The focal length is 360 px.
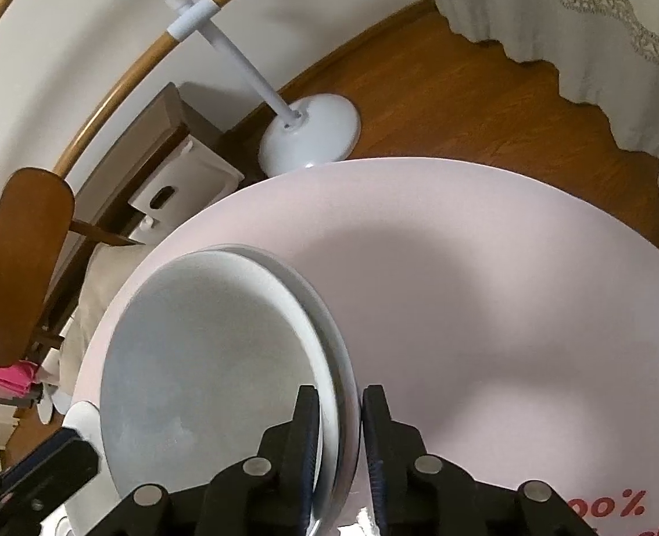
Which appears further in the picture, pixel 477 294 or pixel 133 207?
pixel 133 207

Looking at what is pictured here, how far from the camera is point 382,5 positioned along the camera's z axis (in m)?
1.098

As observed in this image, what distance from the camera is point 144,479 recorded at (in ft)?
0.392

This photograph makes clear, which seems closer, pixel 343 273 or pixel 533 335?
pixel 533 335

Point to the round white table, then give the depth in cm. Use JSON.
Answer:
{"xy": [517, 329], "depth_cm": 13.7}

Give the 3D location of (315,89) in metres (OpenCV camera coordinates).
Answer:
(-0.055, -0.668, 1.236)

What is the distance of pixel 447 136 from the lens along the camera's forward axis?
3.113ft

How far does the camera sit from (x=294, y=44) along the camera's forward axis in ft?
3.703

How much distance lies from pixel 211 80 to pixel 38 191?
773 mm

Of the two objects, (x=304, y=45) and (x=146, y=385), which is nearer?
(x=146, y=385)

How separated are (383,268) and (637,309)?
0.124 m

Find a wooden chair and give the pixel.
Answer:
[17,265]

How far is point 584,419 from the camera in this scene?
111 millimetres

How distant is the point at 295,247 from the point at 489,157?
850 mm

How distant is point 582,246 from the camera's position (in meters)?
0.133

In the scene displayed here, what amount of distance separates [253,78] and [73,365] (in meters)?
0.887

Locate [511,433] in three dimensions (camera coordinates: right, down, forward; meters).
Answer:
(0.076, 0.067, 0.125)

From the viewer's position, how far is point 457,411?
0.452 ft

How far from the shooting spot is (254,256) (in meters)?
0.123
